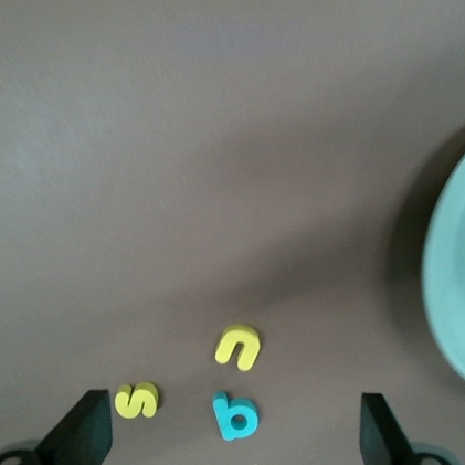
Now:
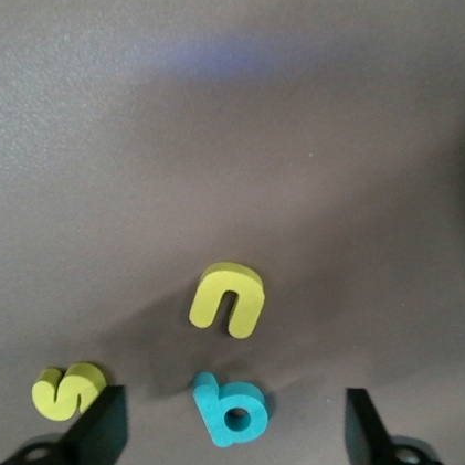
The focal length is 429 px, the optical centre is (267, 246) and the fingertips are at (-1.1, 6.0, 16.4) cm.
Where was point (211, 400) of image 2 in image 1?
[223, 408]
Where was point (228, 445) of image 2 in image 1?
[231, 439]
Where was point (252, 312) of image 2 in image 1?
[252, 355]
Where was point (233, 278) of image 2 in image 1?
[242, 334]
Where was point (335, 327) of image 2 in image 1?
[302, 366]
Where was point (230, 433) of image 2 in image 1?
[233, 431]
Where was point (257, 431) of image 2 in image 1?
[251, 430]
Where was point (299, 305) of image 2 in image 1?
[280, 352]
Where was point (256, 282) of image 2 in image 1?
[256, 337]
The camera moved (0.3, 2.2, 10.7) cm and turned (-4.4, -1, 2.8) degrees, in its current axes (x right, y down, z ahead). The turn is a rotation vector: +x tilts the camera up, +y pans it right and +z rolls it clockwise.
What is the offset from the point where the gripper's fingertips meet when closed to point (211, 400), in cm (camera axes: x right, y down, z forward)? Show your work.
In image 1: (223, 408)
Lens distortion: small, but the shift is too small to rely on once the turn is undone
Depth by eye: about 16.2 cm
Right of the camera = (x - centre x) * depth / focal length = (211 - 267) * 16.2 / 429 = -2.1 cm
Down from the camera = (y - centre y) * depth / focal length = (400 - 246) * 16.2 / 429 = 5.8 cm
From the fingertips = (right, down, depth) - fingertips = (-2.1, 5.8, 16.2) - (-1.1, 6.0, 16.4) = (-1.0, -0.2, -0.2) cm
Between the fingers? yes
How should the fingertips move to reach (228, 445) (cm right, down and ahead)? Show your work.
In image 1: (231, 439)
Lens distortion: small
Without the rotation = (231, 439) rotated by (4.4, 1, -2.8) degrees = (248, 402)
Parallax in y = 402 - 445 = -43 px
Pixels from centre = 402 - 246 = 156 px
Depth = (focal length * move down - pixels from centre * move ahead) / parallax = (429 * 2.2 - 156 * 10.7) / (-43) = (943.8 - 1669.2) / (-43) = -725.4 / (-43) = 16.9 cm
Right of the camera = (x - centre x) * depth / focal length = (228 - 267) * 16.9 / 429 = -1.5 cm
Down from the camera = (y - centre y) * depth / focal length = (445 - 246) * 16.9 / 429 = 7.8 cm
From the fingertips = (right, down, depth) - fingertips = (-1.5, 7.8, 16.9) - (-1.1, 6.0, 16.4) = (-0.4, 1.8, 0.5) cm
Between the fingers? no
